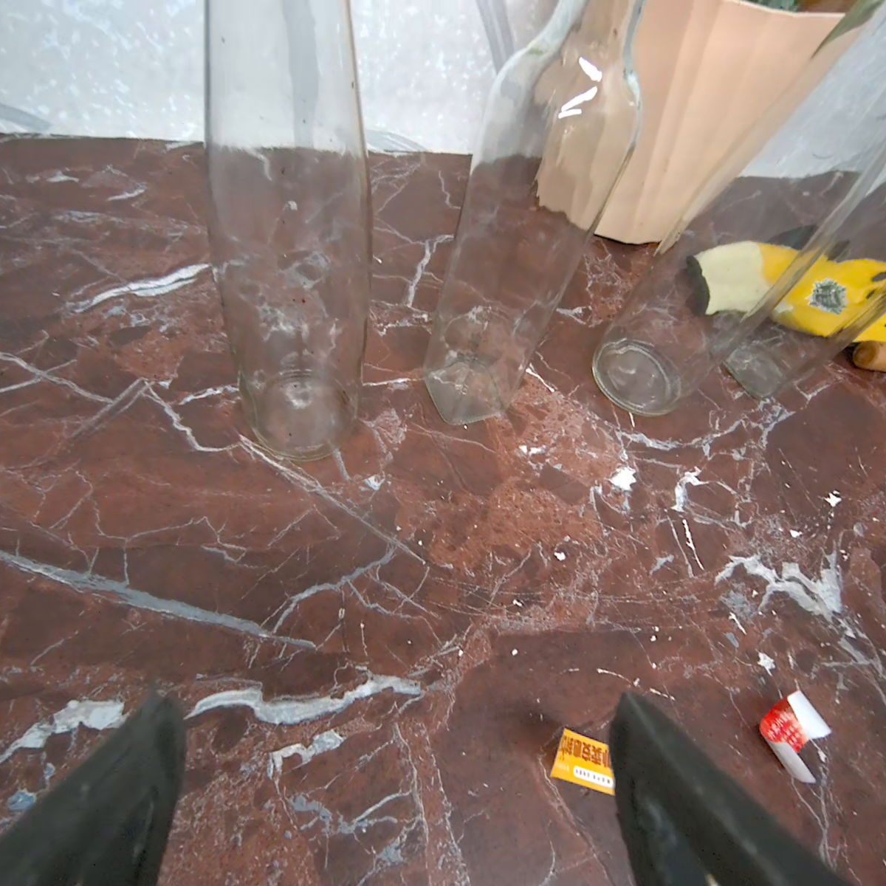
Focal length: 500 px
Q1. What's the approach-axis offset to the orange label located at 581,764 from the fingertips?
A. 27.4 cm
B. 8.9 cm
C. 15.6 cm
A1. B

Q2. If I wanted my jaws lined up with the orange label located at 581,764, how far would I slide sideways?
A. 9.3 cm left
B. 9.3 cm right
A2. B

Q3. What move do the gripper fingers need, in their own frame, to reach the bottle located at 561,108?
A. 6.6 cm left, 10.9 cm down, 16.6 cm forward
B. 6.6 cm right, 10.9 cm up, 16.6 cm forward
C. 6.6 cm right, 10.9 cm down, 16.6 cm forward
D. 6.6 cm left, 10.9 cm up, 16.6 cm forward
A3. B

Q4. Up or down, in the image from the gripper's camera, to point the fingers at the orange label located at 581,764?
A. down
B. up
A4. A

